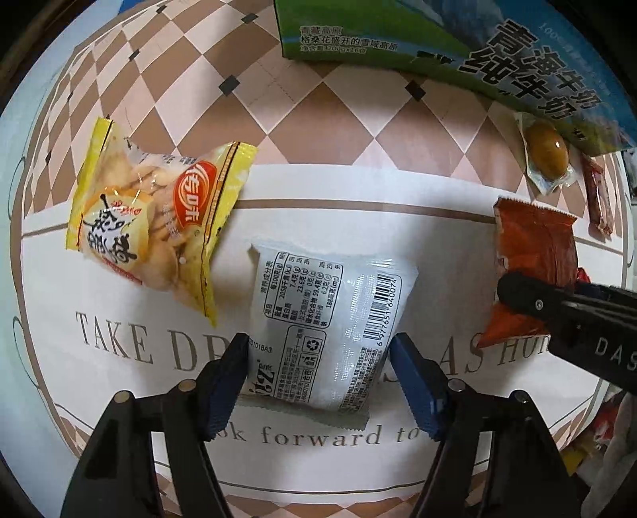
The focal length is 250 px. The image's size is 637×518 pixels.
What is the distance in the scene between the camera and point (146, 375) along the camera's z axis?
126 mm

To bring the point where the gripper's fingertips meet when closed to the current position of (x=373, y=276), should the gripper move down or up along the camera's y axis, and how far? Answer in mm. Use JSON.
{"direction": "up", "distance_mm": 32}

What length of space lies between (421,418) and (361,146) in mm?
130

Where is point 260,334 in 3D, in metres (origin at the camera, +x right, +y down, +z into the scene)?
(-0.028, 0.030, 0.110)

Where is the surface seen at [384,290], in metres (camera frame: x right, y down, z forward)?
(0.030, 0.010, 0.112)

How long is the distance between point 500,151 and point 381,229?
112 mm

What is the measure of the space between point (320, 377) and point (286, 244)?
0.068 meters

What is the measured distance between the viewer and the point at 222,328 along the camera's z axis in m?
0.126

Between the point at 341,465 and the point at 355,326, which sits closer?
the point at 355,326

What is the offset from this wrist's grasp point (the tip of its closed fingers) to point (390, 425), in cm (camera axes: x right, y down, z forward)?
(4.6, 6.6, 0.1)

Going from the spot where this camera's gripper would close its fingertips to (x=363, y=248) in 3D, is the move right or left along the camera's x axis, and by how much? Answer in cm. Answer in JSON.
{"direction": "right", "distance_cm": 2.2}

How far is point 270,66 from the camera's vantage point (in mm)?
112

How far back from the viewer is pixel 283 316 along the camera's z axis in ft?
0.357

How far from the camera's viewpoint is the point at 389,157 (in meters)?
0.120

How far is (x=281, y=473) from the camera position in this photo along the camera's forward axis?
135 millimetres

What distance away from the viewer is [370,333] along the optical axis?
11.1 centimetres

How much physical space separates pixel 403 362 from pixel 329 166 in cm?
10.2

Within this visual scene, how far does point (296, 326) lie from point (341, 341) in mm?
22

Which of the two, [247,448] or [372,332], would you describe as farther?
[247,448]

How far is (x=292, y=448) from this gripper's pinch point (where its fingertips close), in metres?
0.087

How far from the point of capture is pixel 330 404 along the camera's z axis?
0.118m

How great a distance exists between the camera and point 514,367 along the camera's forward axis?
12.9 centimetres

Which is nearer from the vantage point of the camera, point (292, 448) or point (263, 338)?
point (263, 338)

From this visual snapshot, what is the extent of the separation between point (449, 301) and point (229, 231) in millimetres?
127

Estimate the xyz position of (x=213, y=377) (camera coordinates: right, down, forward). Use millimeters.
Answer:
(-38, 38, 75)
